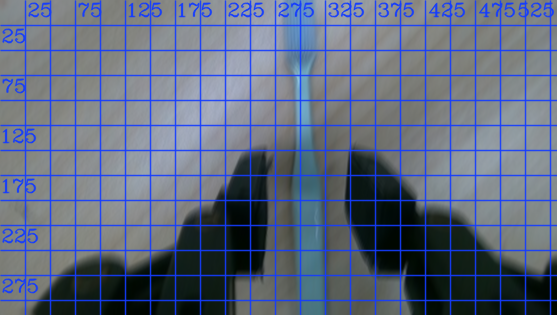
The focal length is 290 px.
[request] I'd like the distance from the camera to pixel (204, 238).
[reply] 6.4 cm
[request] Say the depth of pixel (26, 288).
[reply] 13.8 cm
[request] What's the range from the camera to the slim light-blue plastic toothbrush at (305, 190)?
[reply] 12.1 cm
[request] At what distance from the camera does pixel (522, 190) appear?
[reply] 12.4 cm
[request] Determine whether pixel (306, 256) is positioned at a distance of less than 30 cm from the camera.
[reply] Yes
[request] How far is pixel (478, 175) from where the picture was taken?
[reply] 12.3 cm
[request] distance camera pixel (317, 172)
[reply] 12.1 cm
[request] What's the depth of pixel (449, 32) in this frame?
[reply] 11.4 cm
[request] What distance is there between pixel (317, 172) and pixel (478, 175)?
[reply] 7.1 cm
